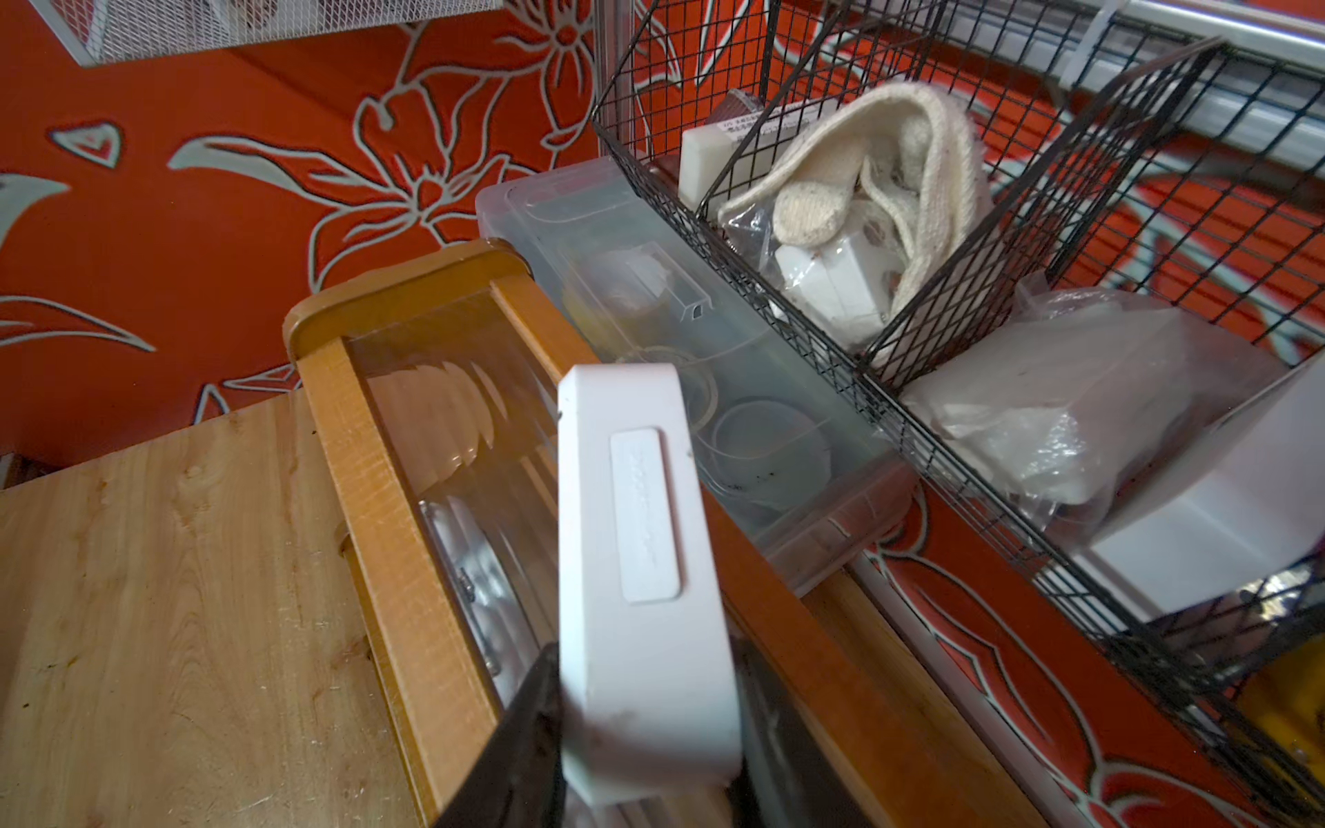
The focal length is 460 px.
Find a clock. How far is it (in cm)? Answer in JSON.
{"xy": [640, 546], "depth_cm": 9.1}
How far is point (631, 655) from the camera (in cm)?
8.1
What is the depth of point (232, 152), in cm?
44.4
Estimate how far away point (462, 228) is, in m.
0.603
